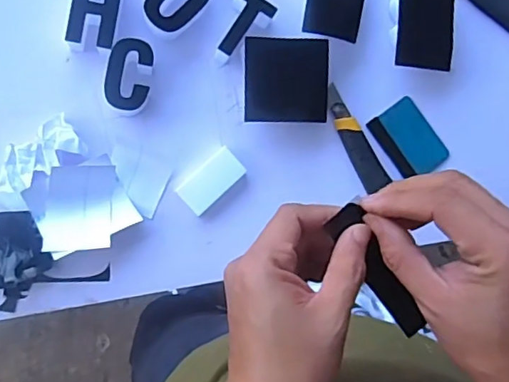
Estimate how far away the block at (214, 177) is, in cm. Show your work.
Endpoints: (185, 203), (235, 157)
Actual span ≈ 8.3 cm
Span in pixels = √((235 - 185)² + (203 - 157)²) = 68 px
Focal length ≈ 540 px
Distance from the camera = focal length × actual span / span in pixels = 540 × 8.3 / 68 = 65.9 cm
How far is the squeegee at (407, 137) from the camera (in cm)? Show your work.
Endpoints: (386, 109), (432, 172)
Actual span ≈ 10.1 cm
Span in pixels = √((432 - 386)² + (172 - 109)²) = 78 px
Distance from the camera = focal length × actual span / span in pixels = 540 × 10.1 / 78 = 69.9 cm
